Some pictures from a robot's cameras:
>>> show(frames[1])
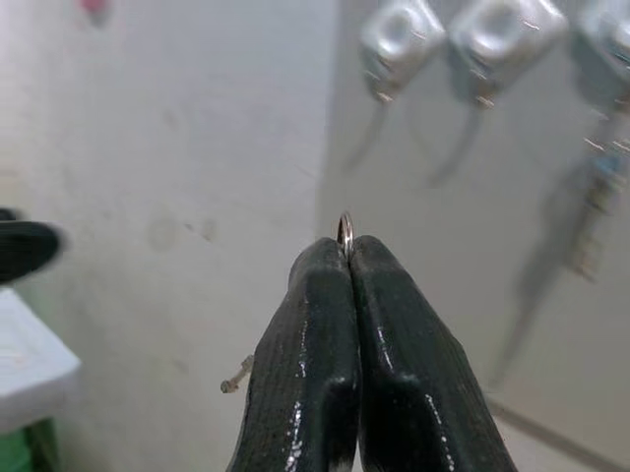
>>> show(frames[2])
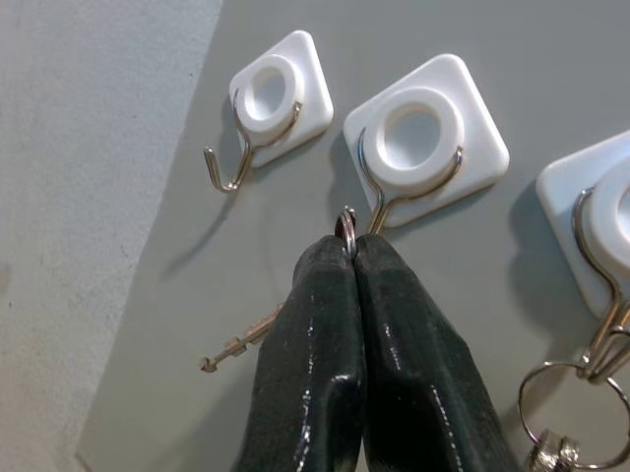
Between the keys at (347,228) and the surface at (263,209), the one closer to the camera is the keys at (347,228).
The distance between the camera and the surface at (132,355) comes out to 19.5 cm.
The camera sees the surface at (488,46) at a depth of 11.4 cm.
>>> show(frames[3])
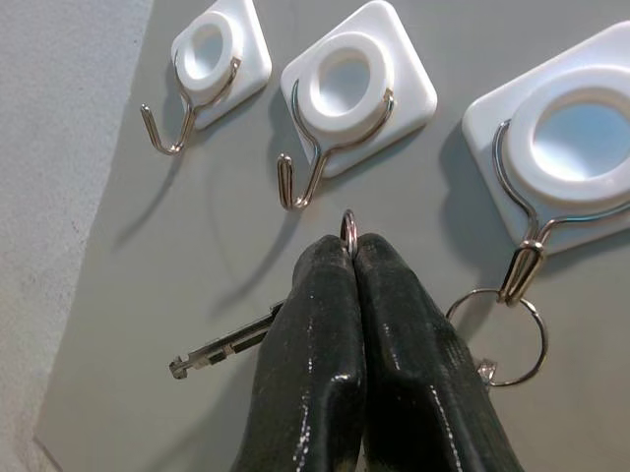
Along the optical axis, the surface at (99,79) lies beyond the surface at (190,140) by 3.9 cm.
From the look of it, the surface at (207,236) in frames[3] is 15.2 cm from the camera.
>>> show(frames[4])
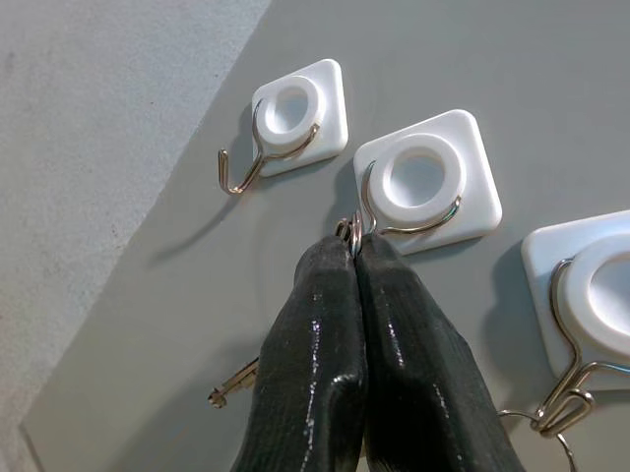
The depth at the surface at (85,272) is 21.4 cm.
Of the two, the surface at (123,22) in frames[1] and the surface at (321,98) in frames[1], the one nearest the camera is the surface at (321,98) in frames[1].
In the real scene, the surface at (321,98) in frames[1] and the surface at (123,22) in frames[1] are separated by 35.1 cm, point to point.
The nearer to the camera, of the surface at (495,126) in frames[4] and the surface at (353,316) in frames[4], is the surface at (353,316) in frames[4].
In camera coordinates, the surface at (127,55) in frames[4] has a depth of 24.3 cm.
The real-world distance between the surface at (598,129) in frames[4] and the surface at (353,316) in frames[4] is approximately 9.6 cm.
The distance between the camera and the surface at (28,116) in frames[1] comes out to 85.6 cm.
